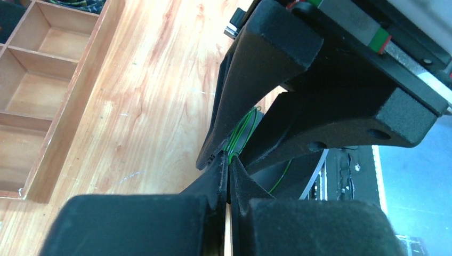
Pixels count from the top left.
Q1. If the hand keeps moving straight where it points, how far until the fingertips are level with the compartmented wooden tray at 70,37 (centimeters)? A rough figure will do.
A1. 25 cm

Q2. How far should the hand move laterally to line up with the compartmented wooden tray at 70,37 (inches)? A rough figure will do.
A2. 10 in left

